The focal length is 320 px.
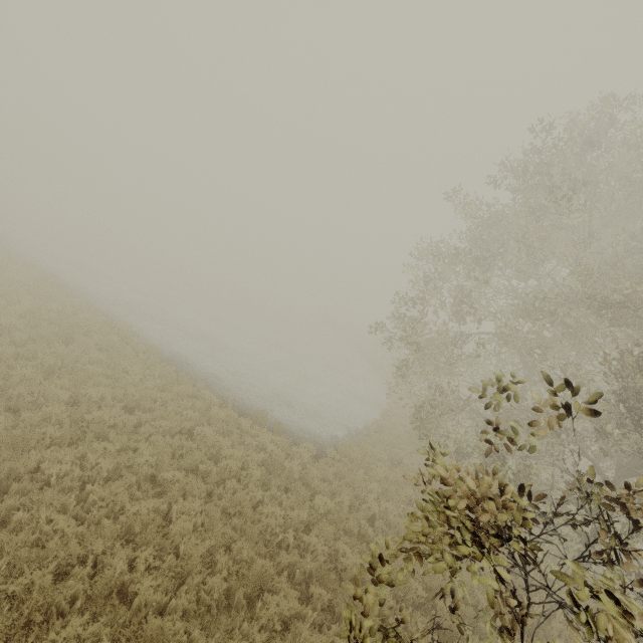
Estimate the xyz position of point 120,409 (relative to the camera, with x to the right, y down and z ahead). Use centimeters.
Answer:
(-585, 255, 934)

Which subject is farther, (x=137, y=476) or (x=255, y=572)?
(x=137, y=476)

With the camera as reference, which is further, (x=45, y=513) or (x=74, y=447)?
(x=74, y=447)

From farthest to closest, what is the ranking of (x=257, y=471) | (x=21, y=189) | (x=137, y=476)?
(x=21, y=189) > (x=257, y=471) > (x=137, y=476)

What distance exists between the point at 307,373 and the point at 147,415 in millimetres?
14245

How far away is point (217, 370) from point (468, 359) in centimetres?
1116

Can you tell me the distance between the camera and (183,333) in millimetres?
18812

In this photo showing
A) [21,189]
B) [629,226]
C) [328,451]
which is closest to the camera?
[328,451]

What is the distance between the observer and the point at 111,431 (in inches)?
312

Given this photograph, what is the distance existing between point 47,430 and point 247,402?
7278 millimetres

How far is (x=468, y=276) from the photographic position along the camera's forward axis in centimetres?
1325

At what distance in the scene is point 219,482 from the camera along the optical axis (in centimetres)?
838

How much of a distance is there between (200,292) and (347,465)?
91.9 feet

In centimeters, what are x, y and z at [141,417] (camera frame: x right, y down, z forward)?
(-497, 264, 886)

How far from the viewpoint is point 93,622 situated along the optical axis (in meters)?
4.67

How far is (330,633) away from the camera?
18.7ft

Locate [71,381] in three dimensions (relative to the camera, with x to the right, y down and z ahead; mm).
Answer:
(-7110, 1702, 9156)

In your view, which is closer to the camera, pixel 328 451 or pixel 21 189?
pixel 328 451

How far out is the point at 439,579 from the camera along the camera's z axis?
316 inches

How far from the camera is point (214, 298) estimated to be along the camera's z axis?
3462 centimetres

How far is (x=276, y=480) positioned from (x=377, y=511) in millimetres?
3040
